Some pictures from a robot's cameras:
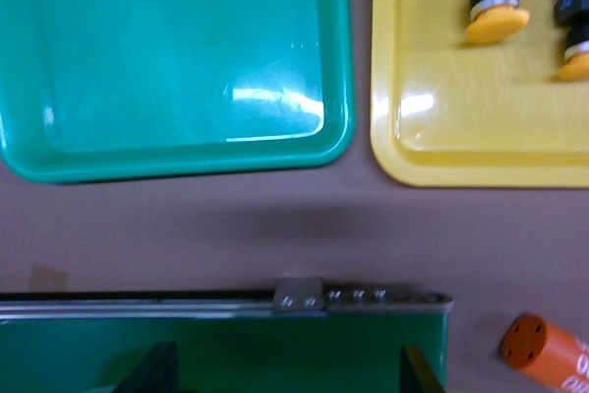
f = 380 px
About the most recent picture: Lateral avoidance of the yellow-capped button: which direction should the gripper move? left
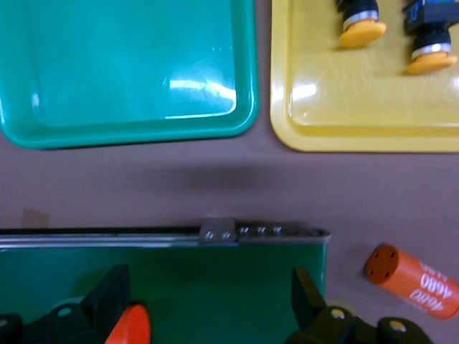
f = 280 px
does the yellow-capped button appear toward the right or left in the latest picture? right
